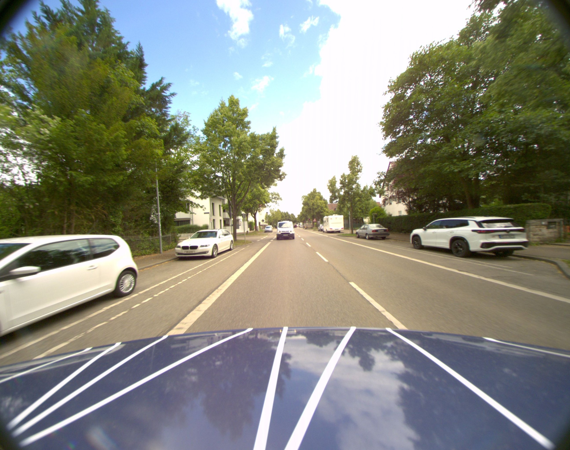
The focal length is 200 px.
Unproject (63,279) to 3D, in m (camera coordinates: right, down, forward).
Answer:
(-3.76, 0.87, 3.38)

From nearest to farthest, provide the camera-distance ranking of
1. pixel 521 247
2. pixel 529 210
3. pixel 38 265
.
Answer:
1. pixel 38 265
2. pixel 521 247
3. pixel 529 210

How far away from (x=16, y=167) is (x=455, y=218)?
20.8 metres

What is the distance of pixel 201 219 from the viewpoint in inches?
1304

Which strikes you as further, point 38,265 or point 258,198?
point 258,198

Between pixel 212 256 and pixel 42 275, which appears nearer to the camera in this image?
pixel 42 275

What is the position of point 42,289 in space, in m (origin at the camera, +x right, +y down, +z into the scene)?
(-3.75, 0.96, 3.08)

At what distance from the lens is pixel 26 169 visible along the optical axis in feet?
19.3

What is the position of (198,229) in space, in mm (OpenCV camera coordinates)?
(-13364, 332, 30350)

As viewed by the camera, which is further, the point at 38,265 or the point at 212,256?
the point at 212,256

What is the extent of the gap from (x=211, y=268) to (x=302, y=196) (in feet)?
241

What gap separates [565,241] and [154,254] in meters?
21.0

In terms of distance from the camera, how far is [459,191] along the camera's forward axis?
17011mm

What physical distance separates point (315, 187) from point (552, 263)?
59.1m

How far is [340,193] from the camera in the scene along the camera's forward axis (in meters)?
24.5

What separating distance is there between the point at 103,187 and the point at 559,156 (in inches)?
808

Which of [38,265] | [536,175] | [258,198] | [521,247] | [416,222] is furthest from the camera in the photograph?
[258,198]

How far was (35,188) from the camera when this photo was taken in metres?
6.07

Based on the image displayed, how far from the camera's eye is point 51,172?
6609mm

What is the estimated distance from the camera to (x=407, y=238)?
17541 millimetres

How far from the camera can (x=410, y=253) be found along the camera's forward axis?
34.2 feet

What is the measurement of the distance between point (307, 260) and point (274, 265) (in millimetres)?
1772

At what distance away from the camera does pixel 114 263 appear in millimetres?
4409
